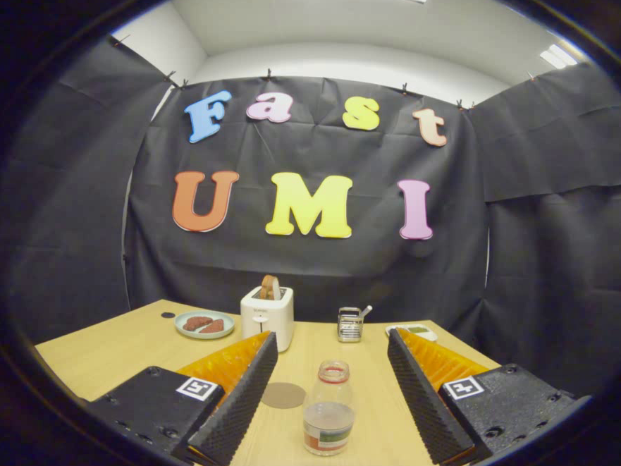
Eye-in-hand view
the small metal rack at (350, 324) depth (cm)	62.9
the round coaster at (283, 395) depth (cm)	33.8
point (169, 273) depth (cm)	88.5
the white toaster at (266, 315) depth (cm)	52.3
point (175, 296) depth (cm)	89.0
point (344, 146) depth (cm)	99.7
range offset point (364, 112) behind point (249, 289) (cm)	14.6
